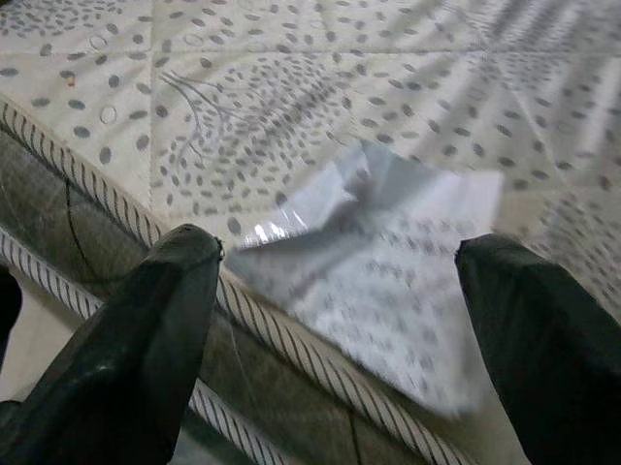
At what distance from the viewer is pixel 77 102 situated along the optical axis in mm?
189

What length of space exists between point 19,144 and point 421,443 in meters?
0.205

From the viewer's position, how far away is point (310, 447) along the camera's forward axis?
0.151 m

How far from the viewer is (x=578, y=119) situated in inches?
8.60

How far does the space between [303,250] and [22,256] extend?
160 millimetres

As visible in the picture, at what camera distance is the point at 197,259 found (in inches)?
3.25

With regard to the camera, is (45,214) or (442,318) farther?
(45,214)

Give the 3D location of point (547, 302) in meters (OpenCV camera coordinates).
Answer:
(0.040, 0.012, 0.066)

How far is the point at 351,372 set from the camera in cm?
13.7

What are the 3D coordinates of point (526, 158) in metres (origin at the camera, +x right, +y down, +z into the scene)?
(0.110, -0.036, 0.200)

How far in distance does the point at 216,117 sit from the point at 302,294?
0.330ft

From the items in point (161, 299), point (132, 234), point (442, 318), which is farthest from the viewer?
point (132, 234)

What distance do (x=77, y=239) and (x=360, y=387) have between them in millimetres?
135

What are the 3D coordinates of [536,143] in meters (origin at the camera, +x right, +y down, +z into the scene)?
(0.118, -0.044, 0.205)

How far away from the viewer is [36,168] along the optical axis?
0.176 m

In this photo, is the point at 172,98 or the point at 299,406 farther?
the point at 172,98

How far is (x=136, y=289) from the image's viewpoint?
6.7cm

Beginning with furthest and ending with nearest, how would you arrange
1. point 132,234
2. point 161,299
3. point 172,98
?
1. point 172,98
2. point 132,234
3. point 161,299

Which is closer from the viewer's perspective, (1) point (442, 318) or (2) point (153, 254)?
(2) point (153, 254)

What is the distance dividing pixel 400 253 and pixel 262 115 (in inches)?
3.98

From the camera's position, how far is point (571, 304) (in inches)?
2.55

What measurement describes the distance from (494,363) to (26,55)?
246 millimetres

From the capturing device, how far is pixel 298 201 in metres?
0.155
